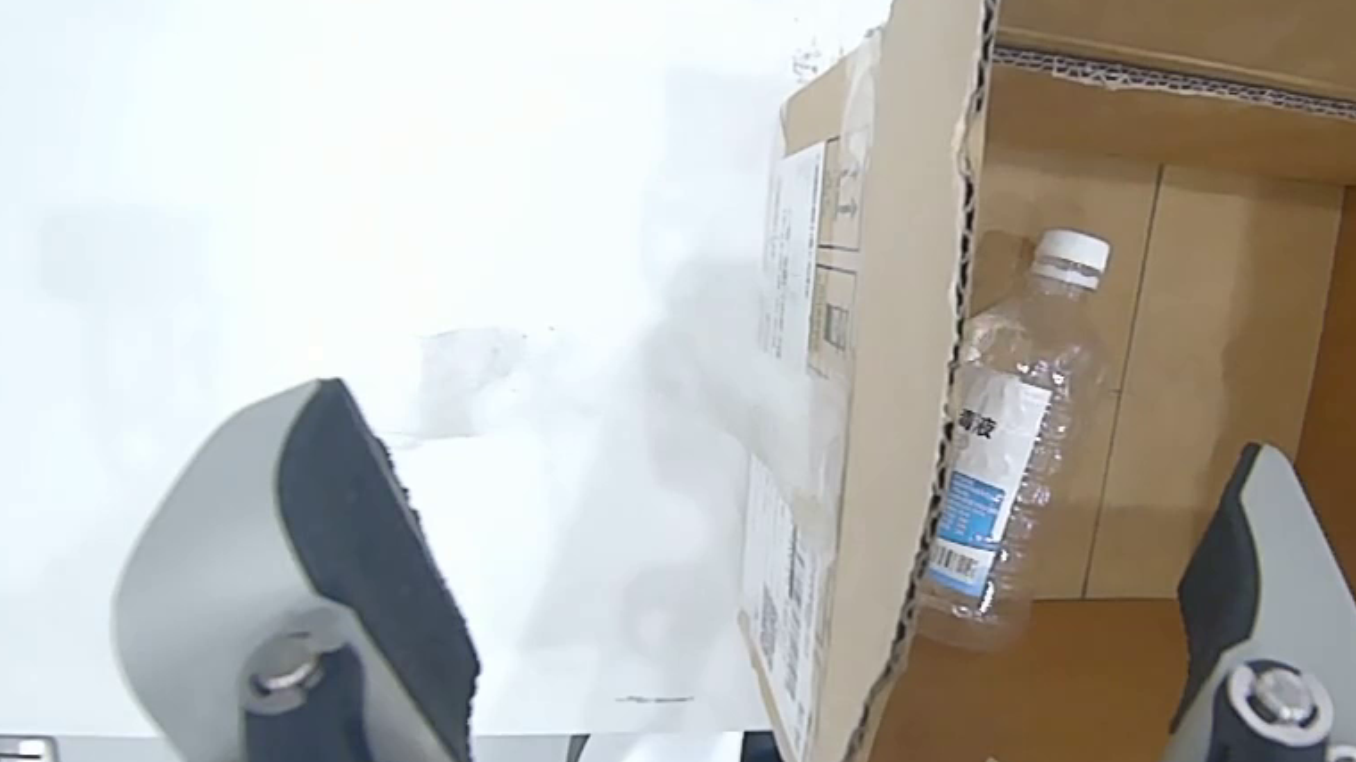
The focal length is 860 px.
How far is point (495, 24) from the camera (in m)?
0.330
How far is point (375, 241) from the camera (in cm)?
33.8
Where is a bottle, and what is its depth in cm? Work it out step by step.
Position in the image: (1030, 361)
Edge pixels: (982, 648), (1054, 231)
Size in pixels = √((1054 - 982)² + (648 - 231)²) = 423 px
True size ≈ 17.9 cm
Depth = focal length · true size / size in pixels = 860 · 17.9 / 423 = 36.4 cm
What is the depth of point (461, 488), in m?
0.368
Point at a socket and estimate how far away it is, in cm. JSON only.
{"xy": [24, 759], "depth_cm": 92.9}
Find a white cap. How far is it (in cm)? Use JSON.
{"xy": [1071, 256], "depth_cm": 35.3}
